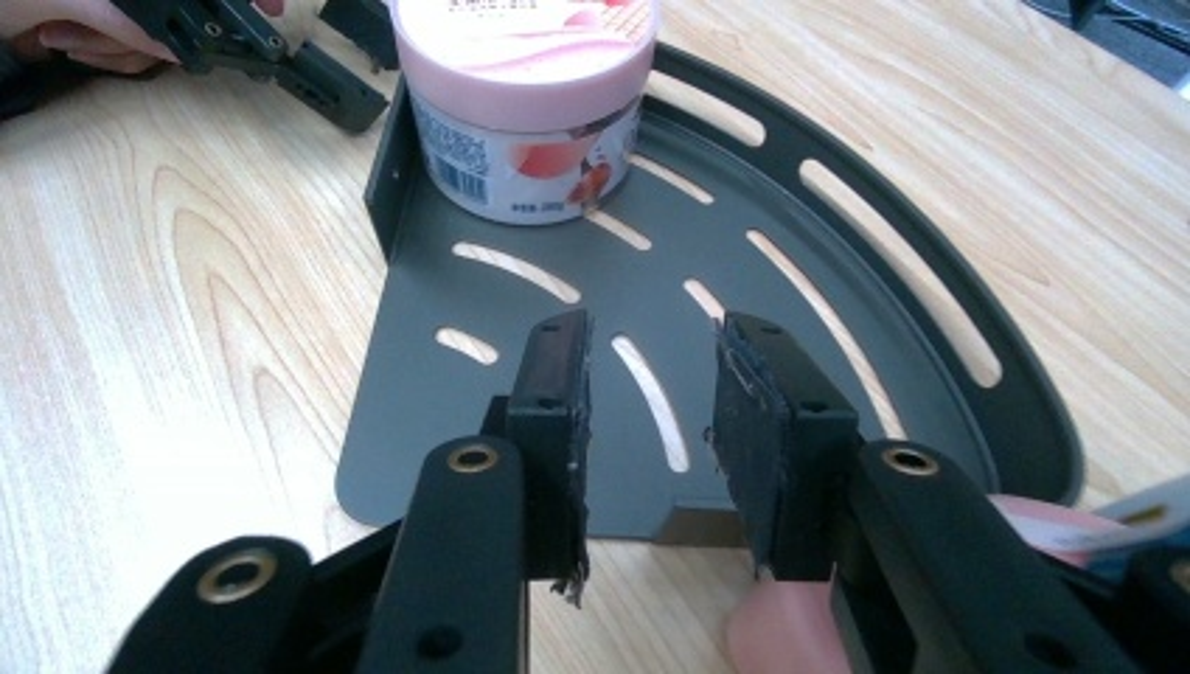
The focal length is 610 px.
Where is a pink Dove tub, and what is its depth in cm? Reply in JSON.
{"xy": [526, 68], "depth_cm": 19.9}
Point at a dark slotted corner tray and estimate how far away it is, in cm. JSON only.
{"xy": [997, 428], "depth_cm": 20.7}
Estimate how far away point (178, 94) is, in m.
0.284
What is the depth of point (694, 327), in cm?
23.5
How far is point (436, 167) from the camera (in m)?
0.242
